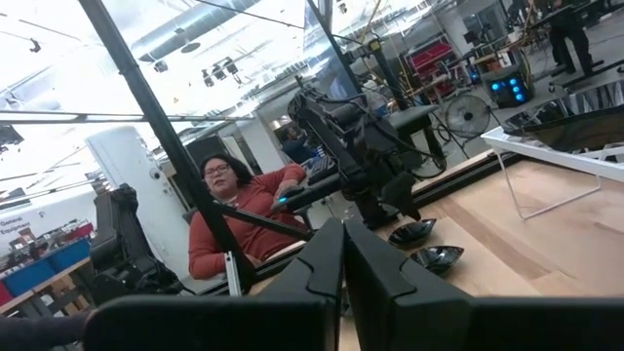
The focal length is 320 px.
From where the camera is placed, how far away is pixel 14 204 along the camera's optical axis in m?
3.29

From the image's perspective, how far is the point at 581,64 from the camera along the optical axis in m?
3.46

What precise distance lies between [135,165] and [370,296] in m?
4.04

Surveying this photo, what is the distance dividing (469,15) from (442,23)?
332mm

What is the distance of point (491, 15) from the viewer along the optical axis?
3.95 meters

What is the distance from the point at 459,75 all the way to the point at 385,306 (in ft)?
15.57

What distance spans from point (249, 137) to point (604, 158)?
457.7 centimetres

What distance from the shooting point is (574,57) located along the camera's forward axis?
137.99 inches

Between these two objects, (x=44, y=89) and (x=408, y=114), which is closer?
(x=408, y=114)

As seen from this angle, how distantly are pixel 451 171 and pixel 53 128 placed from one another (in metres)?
4.09

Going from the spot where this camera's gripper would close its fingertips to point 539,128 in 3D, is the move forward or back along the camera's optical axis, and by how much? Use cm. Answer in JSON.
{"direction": "forward", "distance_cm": 21.3}

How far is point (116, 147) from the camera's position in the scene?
3.50m

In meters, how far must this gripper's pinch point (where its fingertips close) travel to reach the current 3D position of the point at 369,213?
0.66

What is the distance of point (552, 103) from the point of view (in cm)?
35.3

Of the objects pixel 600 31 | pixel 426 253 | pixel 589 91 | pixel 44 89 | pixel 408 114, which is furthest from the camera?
pixel 600 31

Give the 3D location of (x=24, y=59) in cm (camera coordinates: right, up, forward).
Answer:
(-270.2, 110.6, 297.7)

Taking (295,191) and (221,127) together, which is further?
(221,127)

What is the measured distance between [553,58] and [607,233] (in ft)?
14.13

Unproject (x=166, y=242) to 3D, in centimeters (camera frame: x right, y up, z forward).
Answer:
(-165.8, -71.9, 358.4)

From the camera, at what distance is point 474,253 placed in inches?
18.86

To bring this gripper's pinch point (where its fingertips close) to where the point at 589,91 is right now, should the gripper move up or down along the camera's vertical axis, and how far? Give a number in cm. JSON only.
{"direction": "up", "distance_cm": 11.1}

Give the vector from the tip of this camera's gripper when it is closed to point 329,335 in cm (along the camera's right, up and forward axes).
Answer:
(-0.9, -0.2, -6.8)

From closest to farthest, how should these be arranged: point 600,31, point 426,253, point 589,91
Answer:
point 589,91
point 426,253
point 600,31

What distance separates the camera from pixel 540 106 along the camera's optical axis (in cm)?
36.2

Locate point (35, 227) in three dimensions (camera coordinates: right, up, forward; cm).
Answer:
(-291.6, -51.7, 332.8)

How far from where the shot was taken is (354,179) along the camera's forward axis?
735 millimetres

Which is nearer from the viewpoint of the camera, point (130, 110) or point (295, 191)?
point (295, 191)
